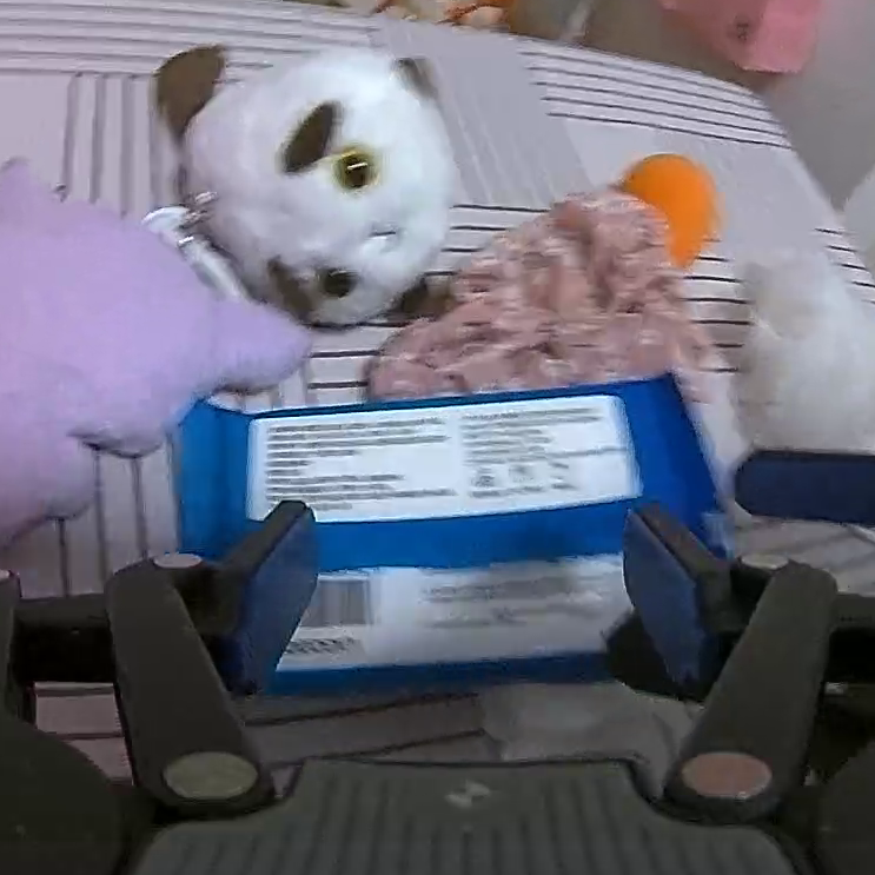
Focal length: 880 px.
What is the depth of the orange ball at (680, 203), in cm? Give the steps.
True size ≈ 3.9 cm
Opposite edges: (647, 157), (708, 243)
Apparent size = √((708 - 647)² + (243 - 157)²) = 105 px
Distance = focal length · true size / apparent size = 880 · 3.9 / 105 = 32.7 cm
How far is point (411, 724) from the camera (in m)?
0.192
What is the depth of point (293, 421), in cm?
21.3
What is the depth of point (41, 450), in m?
0.177
